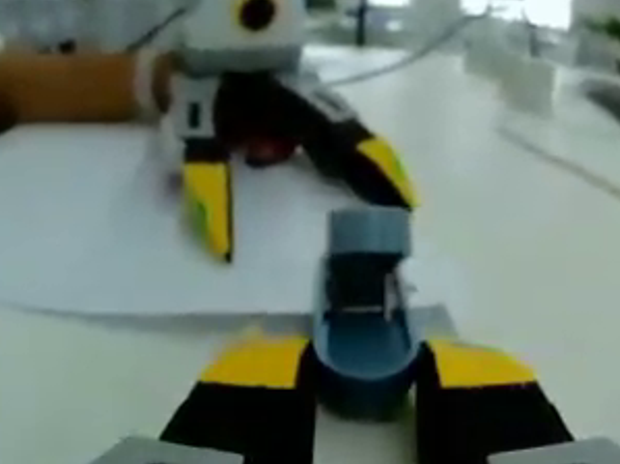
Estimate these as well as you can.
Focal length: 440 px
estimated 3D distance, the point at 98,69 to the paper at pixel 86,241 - 9.0 in
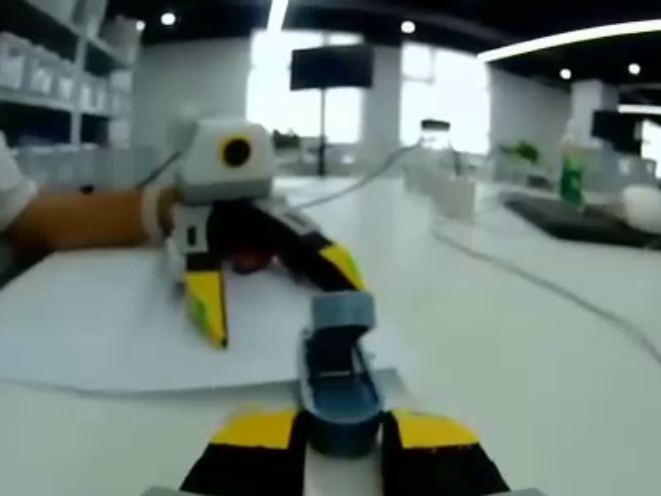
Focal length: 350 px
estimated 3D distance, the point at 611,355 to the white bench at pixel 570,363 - 1.4 in
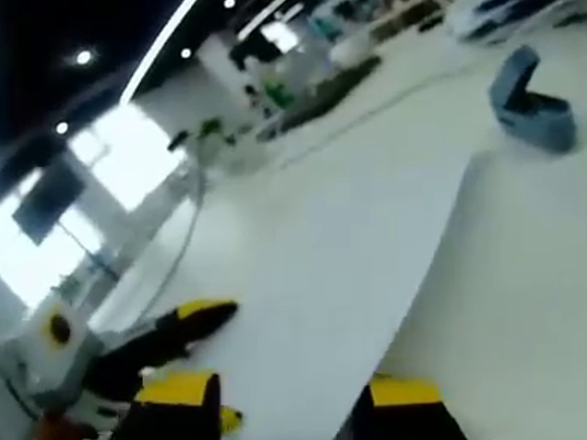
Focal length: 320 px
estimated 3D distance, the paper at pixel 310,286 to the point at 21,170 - 200.7 in
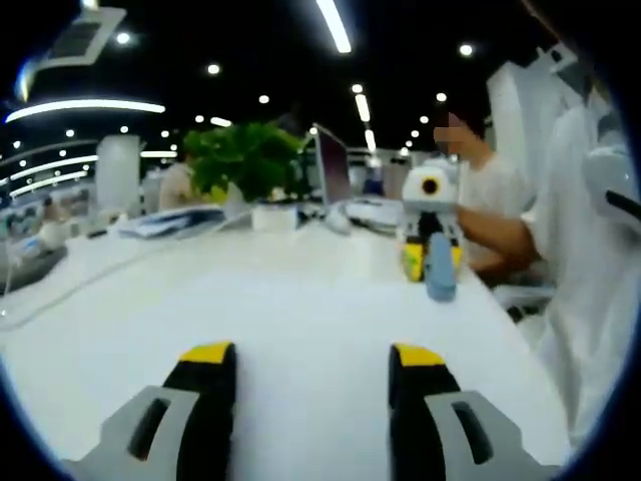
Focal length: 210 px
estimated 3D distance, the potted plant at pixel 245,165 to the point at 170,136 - 229.8 in
